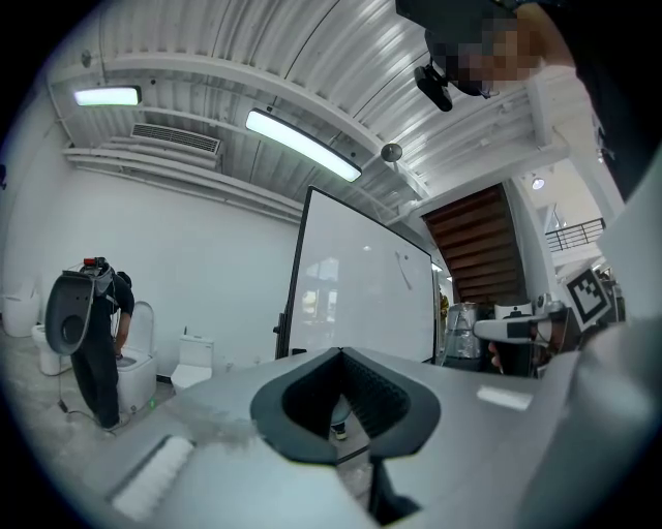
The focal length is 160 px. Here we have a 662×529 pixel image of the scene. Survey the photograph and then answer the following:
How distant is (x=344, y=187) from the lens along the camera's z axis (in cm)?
208.8

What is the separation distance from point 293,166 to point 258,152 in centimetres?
49.2

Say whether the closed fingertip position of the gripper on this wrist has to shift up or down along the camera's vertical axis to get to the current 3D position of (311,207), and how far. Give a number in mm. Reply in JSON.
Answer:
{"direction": "up", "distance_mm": 317}

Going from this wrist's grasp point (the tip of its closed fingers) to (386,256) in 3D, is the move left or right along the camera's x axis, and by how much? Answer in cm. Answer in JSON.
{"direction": "right", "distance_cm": 30.6}

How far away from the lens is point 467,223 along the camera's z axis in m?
1.907

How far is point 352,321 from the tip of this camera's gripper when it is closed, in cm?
59.7

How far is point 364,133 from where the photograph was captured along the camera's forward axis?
3.870 feet

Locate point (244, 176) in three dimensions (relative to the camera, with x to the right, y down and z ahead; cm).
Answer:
(-133.2, -136.3, 197.6)

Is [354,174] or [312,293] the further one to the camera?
[354,174]

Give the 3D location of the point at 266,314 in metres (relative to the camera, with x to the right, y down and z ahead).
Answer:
(-0.928, 0.671, 2.022)

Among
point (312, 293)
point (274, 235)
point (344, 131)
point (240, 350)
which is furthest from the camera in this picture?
point (274, 235)

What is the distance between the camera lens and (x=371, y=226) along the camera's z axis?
34.37 inches

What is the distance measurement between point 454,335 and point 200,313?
3572mm

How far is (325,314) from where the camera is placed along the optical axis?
1.979ft

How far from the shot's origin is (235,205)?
2022 mm

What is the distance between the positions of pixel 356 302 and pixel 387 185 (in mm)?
1892

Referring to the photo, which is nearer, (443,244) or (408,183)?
(408,183)

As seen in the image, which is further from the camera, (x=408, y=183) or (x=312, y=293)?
(x=408, y=183)

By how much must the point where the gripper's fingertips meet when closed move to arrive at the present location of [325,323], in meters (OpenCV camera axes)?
(-0.039, 0.175, 0.485)

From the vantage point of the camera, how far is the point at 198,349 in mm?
1262

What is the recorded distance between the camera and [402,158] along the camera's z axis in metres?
1.530

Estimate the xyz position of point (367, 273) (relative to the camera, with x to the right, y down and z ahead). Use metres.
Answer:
(0.174, 0.035, 0.778)

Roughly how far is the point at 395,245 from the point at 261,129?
1459 millimetres

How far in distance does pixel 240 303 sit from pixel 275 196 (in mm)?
1478

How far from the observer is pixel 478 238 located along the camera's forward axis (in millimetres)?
2018

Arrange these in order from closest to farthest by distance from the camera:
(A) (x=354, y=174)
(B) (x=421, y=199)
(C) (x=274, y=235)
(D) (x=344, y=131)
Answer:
1. (D) (x=344, y=131)
2. (A) (x=354, y=174)
3. (B) (x=421, y=199)
4. (C) (x=274, y=235)

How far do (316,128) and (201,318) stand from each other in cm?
256.2
